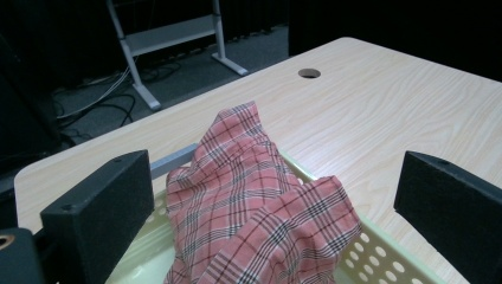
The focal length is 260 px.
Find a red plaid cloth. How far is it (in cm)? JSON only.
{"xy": [265, 227], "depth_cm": 18.6}
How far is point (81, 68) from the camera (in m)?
2.058
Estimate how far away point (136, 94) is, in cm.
198.4
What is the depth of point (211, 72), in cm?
214.7
